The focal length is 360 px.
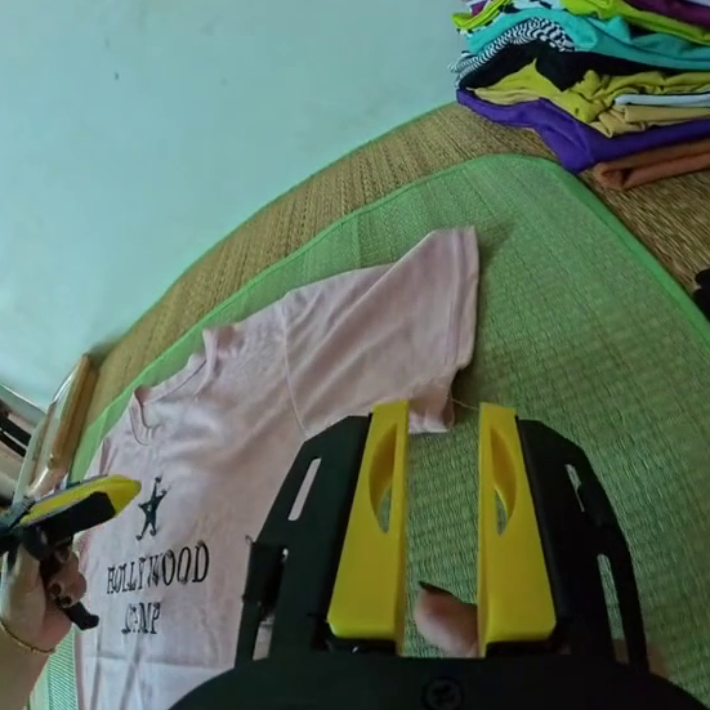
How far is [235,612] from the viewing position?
255mm

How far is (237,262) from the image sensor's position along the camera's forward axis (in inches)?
27.14

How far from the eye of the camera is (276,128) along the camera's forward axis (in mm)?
675

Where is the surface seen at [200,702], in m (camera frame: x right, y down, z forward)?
(-0.029, 0.052, 0.039)

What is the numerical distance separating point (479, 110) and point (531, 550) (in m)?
0.607

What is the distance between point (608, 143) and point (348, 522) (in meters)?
0.347

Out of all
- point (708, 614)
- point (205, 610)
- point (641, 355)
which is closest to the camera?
point (708, 614)

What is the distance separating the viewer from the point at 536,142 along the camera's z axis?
0.393 m

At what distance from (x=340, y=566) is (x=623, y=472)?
0.169 metres

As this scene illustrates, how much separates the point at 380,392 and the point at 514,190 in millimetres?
260

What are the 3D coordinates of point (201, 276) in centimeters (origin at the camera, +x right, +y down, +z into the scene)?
(-34.2, -17.7, 78.6)

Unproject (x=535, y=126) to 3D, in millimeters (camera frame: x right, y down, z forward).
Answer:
(182, -266, 335)

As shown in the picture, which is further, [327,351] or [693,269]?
[327,351]

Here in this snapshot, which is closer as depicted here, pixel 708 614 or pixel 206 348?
pixel 708 614

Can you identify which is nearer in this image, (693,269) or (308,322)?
(693,269)

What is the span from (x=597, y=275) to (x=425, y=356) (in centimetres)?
14.8

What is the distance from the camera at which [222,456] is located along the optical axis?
1.233 feet

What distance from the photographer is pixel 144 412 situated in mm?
593

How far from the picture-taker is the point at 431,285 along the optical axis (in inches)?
12.45

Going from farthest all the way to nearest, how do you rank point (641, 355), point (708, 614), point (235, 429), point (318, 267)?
point (318, 267)
point (235, 429)
point (641, 355)
point (708, 614)

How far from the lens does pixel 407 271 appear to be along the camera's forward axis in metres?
0.336

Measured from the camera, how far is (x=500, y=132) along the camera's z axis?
1.502ft

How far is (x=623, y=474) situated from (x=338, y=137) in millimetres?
771
